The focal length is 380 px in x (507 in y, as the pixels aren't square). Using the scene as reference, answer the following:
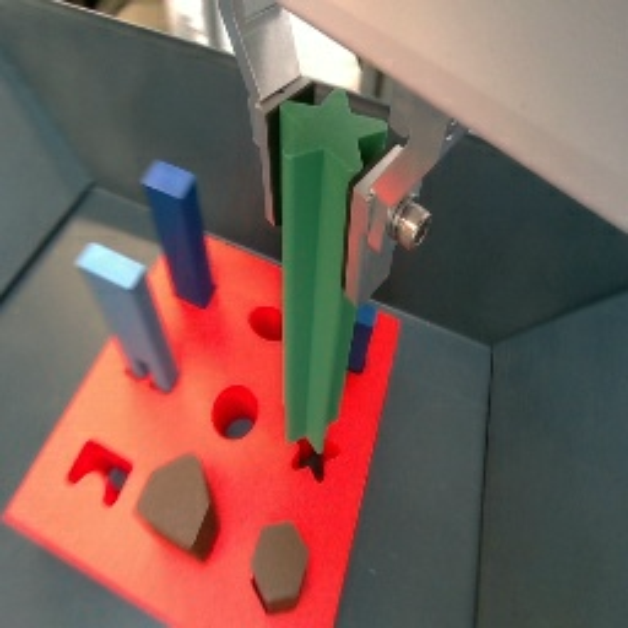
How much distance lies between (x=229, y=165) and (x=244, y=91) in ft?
0.213

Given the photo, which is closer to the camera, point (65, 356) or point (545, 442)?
point (545, 442)

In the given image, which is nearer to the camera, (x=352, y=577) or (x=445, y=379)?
(x=352, y=577)

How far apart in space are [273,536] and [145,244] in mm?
319

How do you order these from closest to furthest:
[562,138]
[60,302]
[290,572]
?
[562,138]
[290,572]
[60,302]

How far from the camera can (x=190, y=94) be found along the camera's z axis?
0.382 metres

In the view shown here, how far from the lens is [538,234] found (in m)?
0.329

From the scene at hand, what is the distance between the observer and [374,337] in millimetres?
341

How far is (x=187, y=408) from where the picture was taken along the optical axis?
0.303 meters

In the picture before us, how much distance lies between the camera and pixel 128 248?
43.7cm

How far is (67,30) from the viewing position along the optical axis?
0.394 meters

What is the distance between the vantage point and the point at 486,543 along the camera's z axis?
1.012 feet

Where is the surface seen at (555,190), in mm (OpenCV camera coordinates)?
(201, -75, 307)

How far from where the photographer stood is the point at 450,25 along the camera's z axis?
66 mm

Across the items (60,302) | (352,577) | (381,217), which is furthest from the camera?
(60,302)

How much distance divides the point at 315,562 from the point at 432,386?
18.4 cm

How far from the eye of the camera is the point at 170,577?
0.250 m

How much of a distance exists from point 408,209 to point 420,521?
0.886 feet

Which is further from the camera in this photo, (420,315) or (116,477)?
(420,315)

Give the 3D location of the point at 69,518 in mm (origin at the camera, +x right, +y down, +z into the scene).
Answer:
(-164, 107, 263)

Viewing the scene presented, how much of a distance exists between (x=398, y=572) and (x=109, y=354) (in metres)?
0.273

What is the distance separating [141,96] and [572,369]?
46.0 centimetres

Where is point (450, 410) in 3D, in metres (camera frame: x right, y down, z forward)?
(0.138, 0.070, 0.368)
